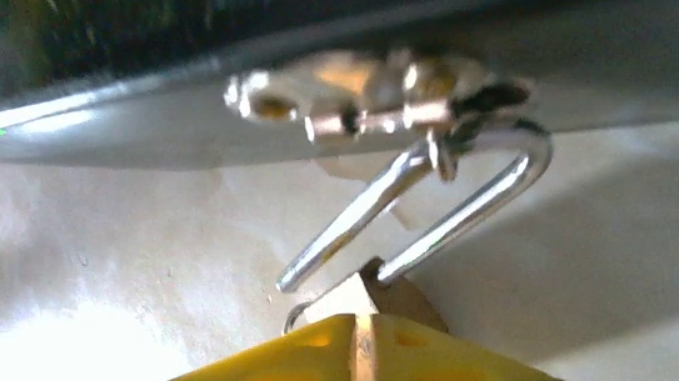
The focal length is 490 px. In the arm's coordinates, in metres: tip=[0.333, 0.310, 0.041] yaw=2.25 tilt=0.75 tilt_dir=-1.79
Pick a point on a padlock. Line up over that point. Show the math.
Padlock: at (380, 301)
Going straight down, the gripper lands at: (420, 313)
Offset right in the image ~ -0.004 m
Offset up in the image ~ 0.005 m
Image right, in the arm's axes = (cos(yaw), sin(yaw)) = (cos(2.25), sin(2.25)) = (-0.628, 0.778)
Image up, in the arm's axes = (-sin(yaw), cos(yaw)) = (-0.778, -0.628)
Move = offset right * image right + offset up * image up = -0.004 * (-0.628, 0.778) + 0.005 * (-0.778, -0.628) = (-0.001, -0.006) m
Goal = tip + move = (0.333, 0.310) + (-0.001, -0.006) = (0.332, 0.304) m
Distance to move = sqrt((-0.001)**2 + (-0.006)**2) = 0.006 m
Already lined up (within 0.02 m)? 0.006 < 0.02, so yes
